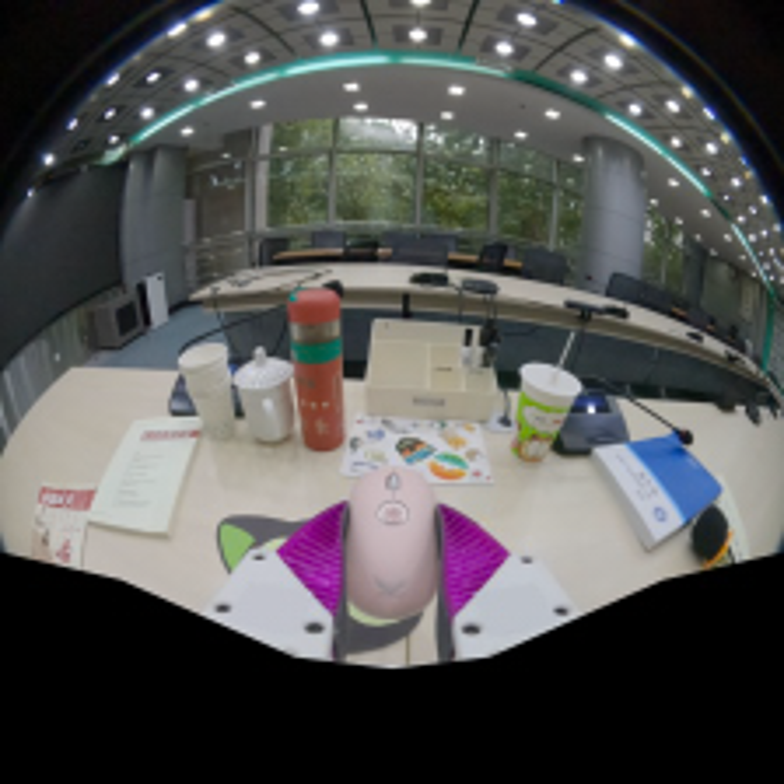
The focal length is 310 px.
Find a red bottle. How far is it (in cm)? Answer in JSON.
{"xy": [313, 313], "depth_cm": 33.7}
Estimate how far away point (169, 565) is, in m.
0.23
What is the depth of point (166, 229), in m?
3.19
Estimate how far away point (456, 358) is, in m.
0.53
